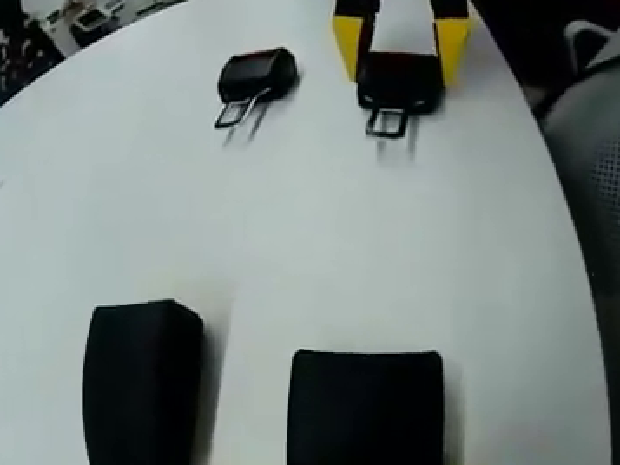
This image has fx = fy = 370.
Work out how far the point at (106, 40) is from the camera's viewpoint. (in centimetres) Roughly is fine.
57 cm

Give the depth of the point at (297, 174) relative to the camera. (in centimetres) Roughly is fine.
20 cm

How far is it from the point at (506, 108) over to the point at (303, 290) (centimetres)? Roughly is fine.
17 cm

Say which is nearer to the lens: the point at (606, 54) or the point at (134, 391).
the point at (134, 391)

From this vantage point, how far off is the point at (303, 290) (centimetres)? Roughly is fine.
16 cm

